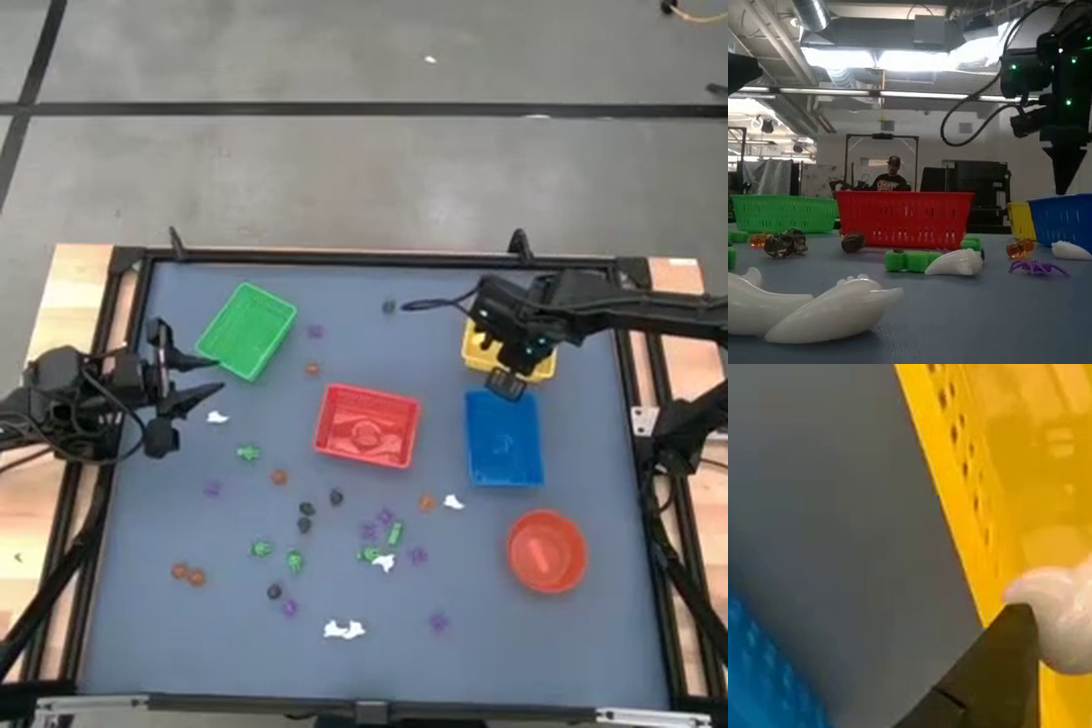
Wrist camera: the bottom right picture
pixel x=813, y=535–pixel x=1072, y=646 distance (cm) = 9.4
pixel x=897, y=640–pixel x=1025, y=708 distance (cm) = 11.3
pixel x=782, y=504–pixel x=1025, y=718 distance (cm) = 11.6
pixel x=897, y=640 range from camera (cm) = 18.3
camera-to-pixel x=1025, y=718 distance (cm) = 7.1
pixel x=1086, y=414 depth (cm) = 16.8
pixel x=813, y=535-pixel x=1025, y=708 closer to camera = pixel x=1025, y=708
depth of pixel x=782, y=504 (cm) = 17.5
